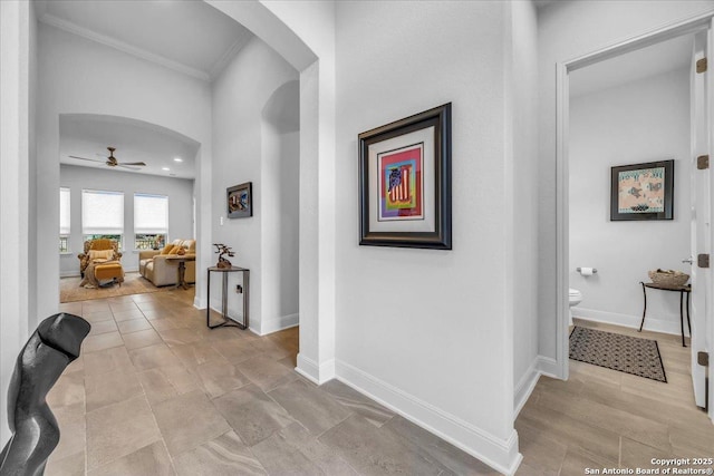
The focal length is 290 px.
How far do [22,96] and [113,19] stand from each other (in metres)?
3.41

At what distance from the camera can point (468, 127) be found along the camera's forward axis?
1.47m

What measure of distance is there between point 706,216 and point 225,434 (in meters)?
3.14

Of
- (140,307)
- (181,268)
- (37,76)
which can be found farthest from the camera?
(181,268)

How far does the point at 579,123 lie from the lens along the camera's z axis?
3727 mm

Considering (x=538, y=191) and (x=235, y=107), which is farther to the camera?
(x=235, y=107)

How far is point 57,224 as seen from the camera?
3016mm

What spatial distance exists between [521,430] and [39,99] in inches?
201

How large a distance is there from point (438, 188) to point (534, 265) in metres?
1.24

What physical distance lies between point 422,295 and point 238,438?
1.29 meters

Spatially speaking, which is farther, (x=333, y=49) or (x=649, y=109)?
(x=649, y=109)

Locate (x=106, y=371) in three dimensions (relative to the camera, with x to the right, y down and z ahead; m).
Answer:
(-2.04, 1.09, 2.32)

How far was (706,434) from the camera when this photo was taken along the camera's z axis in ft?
5.21

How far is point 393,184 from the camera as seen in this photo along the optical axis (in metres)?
1.81

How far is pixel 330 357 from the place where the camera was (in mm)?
2227

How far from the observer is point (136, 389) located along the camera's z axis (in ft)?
6.74

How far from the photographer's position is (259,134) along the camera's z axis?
3.19 metres

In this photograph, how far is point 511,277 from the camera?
4.56ft

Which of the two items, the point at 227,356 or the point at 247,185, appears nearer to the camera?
the point at 227,356

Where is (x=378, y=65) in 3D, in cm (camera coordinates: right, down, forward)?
(15, -116, 191)

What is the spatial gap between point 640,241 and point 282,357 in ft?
13.7

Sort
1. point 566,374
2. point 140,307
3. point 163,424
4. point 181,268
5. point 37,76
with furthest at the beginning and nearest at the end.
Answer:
point 181,268
point 140,307
point 37,76
point 566,374
point 163,424

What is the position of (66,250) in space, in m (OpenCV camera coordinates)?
(-7.77, 0.33, 7.62)
